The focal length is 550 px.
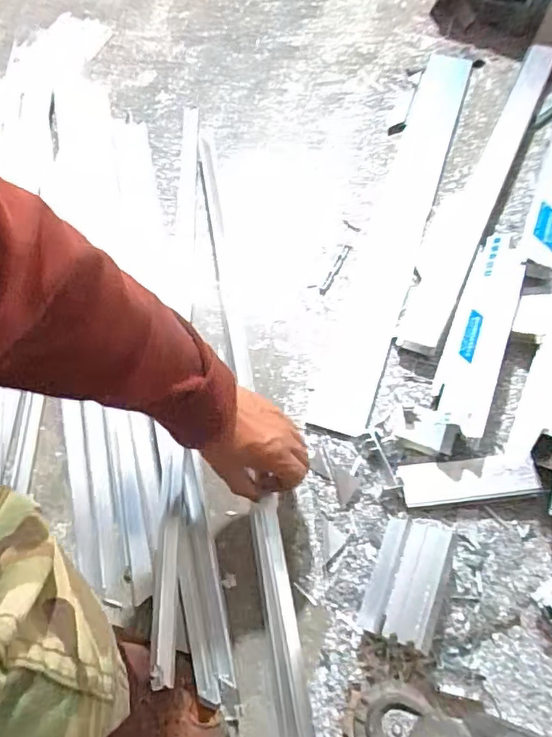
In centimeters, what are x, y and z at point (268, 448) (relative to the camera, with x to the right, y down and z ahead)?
(-0.7, 7.1, 48.7)

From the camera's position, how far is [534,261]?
2.098 feet

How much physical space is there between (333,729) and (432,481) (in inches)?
9.72

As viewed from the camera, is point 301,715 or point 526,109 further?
point 526,109

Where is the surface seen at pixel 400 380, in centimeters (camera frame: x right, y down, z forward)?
(14.5, 1.4, 64.8)

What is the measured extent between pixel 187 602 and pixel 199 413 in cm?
21.6

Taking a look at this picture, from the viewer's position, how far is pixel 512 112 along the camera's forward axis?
2.639 ft

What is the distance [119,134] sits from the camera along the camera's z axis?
0.876m

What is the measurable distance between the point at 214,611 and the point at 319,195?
0.551 m

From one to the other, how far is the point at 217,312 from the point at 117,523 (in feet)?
0.922

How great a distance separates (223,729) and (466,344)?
434mm

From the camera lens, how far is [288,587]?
55.8 centimetres

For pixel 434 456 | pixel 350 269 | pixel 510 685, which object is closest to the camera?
pixel 510 685

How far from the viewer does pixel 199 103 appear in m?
0.892

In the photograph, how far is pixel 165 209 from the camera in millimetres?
793

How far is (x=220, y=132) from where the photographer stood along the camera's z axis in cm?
85.9

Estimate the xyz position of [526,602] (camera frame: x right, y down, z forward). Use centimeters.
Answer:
(23.9, 22.4, 52.8)

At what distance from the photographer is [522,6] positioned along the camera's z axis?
0.840 m

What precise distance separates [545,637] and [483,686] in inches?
2.97

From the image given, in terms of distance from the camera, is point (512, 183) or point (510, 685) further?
point (512, 183)

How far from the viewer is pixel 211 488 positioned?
61.0 cm

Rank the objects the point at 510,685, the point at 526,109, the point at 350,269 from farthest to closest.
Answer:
the point at 526,109, the point at 350,269, the point at 510,685
